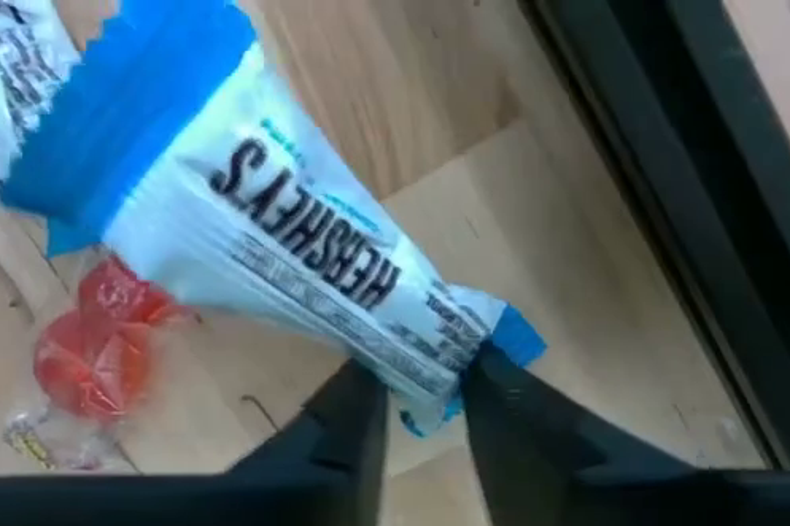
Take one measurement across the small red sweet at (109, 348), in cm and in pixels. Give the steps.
True size ≈ 2.3 cm
Endpoints: (62, 314), (148, 377)
Apparent size = √((148 − 62)² + (377 − 314)²) = 107 px
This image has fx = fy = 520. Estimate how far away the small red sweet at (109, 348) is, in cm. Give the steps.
Depth = focal length × true size / apparent size = 520 × 2.3 / 107 = 11.2 cm
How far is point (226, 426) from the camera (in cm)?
11.9
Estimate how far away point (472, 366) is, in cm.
9.5
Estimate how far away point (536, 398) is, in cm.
7.8
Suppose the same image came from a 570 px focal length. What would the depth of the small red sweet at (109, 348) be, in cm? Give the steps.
Depth = focal length × true size / apparent size = 570 × 2.3 / 107 = 12.3 cm
